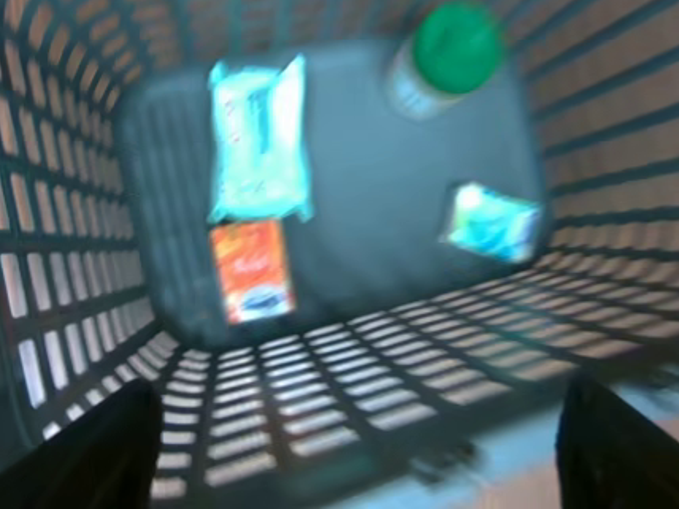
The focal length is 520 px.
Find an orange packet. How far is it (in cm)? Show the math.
Location: (249, 248)
Opposite edges: (244, 225), (260, 317)
Apparent size = sqrt((260 - 244)^2 + (317 - 225)^2) = 93 px
Physical size ≈ 7.2 cm
Depth = focal length * physical size / apparent size = 520 * 7.2 / 93 = 40.3 cm
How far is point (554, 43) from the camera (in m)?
0.41
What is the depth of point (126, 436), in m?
0.08
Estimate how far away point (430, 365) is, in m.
0.29
